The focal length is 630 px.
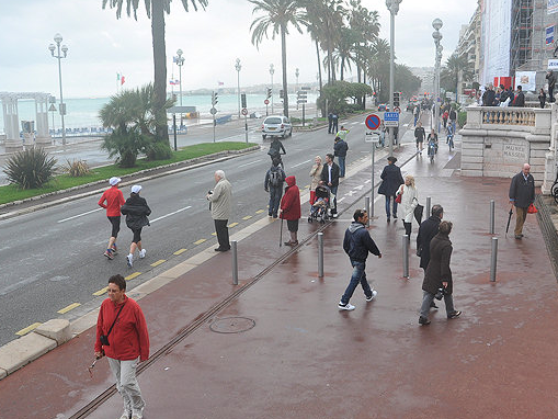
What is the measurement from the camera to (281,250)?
1480cm

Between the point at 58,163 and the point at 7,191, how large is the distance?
37.0 ft

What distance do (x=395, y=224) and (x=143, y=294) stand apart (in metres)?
8.16

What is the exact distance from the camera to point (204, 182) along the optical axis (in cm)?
2673

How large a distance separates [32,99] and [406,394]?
51.9m

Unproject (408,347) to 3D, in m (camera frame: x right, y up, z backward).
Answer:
(1.85, -1.97, -8.96)

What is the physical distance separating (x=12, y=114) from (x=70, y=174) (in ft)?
77.2

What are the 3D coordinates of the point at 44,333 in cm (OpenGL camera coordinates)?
(-352, -187, -945)

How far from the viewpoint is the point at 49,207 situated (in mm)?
21924

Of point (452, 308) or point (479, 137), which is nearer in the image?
point (452, 308)

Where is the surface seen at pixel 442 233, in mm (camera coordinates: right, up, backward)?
(2518, -364, -9659)

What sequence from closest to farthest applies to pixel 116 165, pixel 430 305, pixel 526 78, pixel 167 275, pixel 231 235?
1. pixel 430 305
2. pixel 167 275
3. pixel 231 235
4. pixel 116 165
5. pixel 526 78

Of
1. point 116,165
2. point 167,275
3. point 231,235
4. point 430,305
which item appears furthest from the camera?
point 116,165

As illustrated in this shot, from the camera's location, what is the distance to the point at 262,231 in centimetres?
1690

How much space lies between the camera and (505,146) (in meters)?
26.2

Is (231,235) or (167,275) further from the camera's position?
(231,235)

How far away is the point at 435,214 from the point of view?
1080 cm

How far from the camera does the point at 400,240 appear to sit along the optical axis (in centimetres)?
1536

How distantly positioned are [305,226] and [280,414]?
10.6 meters

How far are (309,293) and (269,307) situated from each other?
1049 mm

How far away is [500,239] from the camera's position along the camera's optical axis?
15.4m

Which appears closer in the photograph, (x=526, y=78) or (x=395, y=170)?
(x=395, y=170)

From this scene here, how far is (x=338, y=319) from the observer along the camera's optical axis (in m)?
10.1
